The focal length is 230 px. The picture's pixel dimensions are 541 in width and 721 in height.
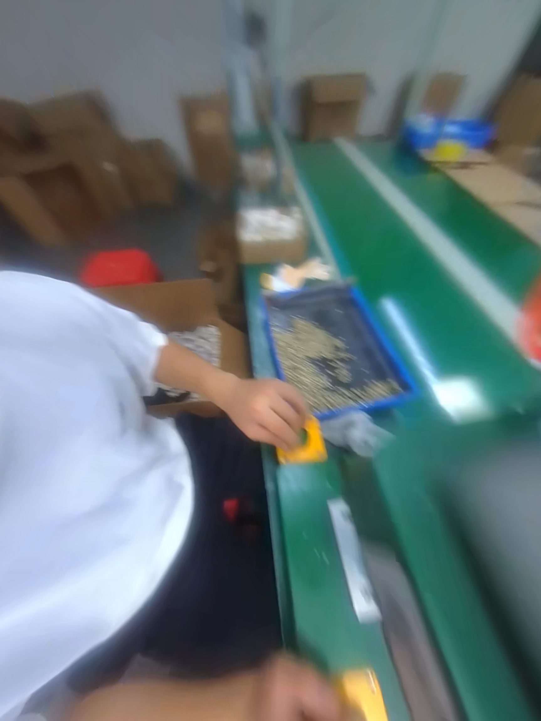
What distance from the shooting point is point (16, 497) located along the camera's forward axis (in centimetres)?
17.6

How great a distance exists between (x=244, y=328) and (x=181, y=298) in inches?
18.03

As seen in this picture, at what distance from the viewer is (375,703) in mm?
222

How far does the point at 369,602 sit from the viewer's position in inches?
9.41

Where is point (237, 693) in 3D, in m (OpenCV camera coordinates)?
(-0.036, 0.364, 0.253)

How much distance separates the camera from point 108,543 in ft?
0.880

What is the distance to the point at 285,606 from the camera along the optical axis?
269mm

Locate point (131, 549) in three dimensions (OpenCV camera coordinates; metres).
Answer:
(-0.180, 0.245, 0.300)

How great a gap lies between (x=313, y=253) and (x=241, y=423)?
2.063 feet

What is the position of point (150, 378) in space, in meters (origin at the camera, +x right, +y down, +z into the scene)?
(-0.211, 0.031, 0.407)

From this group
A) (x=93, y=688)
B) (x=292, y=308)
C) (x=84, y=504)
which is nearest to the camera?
(x=84, y=504)

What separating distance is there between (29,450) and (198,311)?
1375 millimetres

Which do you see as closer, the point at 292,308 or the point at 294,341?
the point at 294,341

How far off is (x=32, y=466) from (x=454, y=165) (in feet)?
6.780

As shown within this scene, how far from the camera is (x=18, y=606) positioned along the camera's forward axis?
177 mm

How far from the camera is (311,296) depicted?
0.594 metres

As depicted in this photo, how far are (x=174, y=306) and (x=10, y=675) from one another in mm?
1491

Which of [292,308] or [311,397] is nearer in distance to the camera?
[311,397]

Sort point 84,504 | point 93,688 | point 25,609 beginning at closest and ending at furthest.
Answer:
point 25,609 < point 84,504 < point 93,688

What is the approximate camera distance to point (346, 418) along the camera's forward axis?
1.319ft

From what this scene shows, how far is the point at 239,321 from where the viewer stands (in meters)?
1.444
